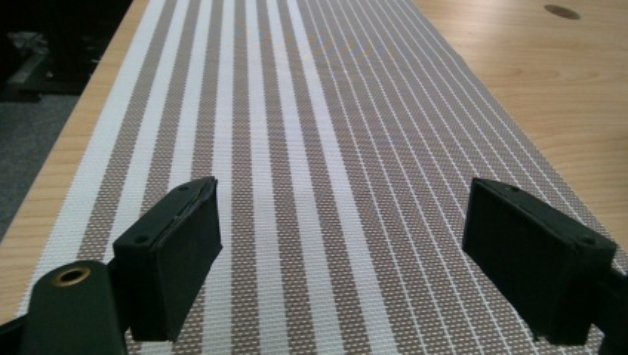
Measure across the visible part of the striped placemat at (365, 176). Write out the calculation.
Actual span ≈ 30.0 cm
Endpoints: (76, 176), (559, 176)
Apparent span = 559 − 76 = 483 px
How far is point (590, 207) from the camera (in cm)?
20.6
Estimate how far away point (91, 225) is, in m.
0.155
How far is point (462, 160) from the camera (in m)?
0.217
